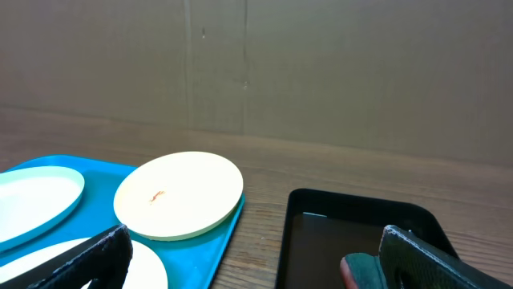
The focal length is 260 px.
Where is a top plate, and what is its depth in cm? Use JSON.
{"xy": [177, 197], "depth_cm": 40.2}
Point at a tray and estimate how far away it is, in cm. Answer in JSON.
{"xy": [191, 256], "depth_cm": 31.2}
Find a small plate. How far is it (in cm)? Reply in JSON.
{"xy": [42, 189], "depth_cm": 41.7}
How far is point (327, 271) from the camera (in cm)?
29.7
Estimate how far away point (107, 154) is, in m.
0.543
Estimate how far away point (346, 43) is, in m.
0.537
